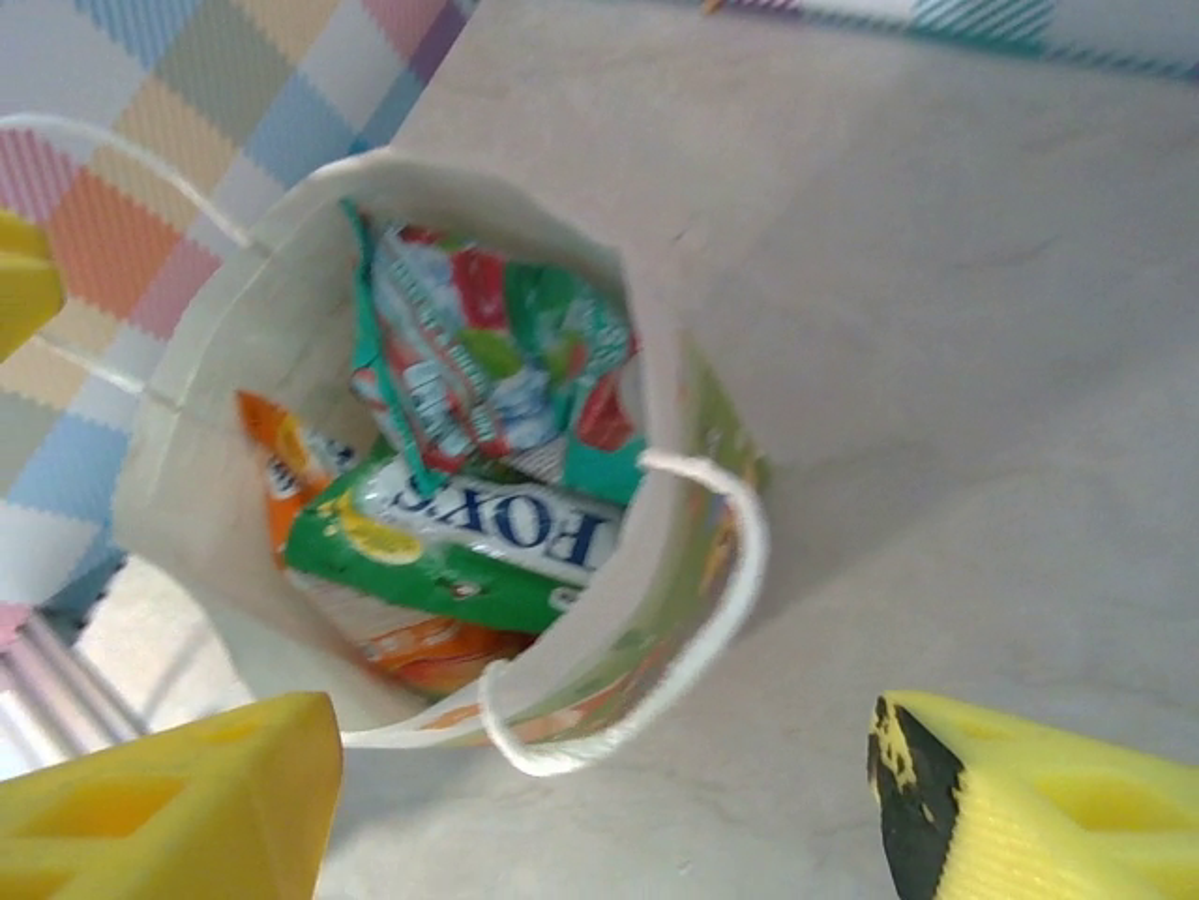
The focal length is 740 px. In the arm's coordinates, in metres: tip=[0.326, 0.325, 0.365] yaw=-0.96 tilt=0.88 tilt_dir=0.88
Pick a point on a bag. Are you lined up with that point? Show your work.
Bag: at (268, 327)
Going straight down, the gripper lands at: (803, 740)
Error right in the image ≈ -0.185 m
Error up in the image ≈ 0.165 m
Image right, in the arm's axes = (cos(yaw), sin(yaw)) = (cos(-0.96), sin(-0.96)) = (0.574, -0.819)
Image up, in the arm's axes = (-sin(yaw), cos(yaw)) = (0.819, 0.574)
Move = error right × image right + error up × image up = -0.185 × (0.574, -0.819) + 0.165 × (0.819, 0.574) = (0.029, 0.246) m
Goal = tip + move = (0.326, 0.325) + (0.029, 0.246) = (0.355, 0.571) m
Distance to move = √(0.029² + 0.246²) = 0.248 m
Lined up (within 0.02 m)? 0.248 ≥ 0.02, so no
